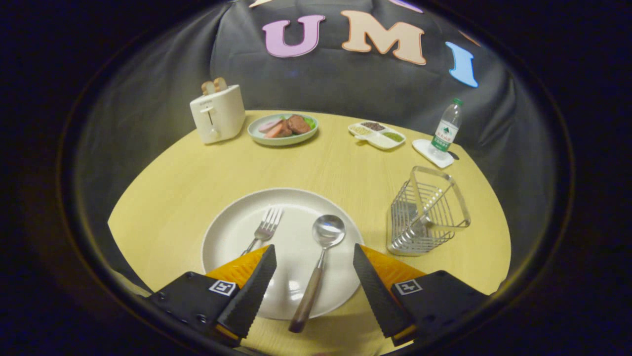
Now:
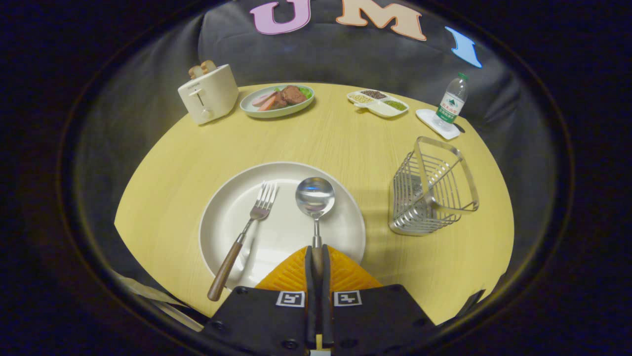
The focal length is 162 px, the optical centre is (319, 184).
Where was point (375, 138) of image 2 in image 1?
[374, 169]
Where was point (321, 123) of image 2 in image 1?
[323, 153]
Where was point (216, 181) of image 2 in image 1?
[220, 200]
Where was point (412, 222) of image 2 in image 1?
[409, 242]
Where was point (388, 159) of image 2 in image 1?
[386, 188]
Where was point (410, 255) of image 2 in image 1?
hidden
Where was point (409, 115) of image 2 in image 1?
[405, 146]
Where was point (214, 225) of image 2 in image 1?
[217, 241]
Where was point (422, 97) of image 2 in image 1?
[418, 127]
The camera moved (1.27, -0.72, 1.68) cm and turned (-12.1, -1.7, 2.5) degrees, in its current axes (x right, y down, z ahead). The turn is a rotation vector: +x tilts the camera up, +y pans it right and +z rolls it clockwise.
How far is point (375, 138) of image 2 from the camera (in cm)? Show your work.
Match in image 1: (374, 169)
Lens distortion: too large to triangulate
Depth ≈ 30.8 cm
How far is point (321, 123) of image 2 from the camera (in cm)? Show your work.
Match in image 1: (323, 153)
Lens distortion: too large to triangulate
Depth ≈ 34.0 cm
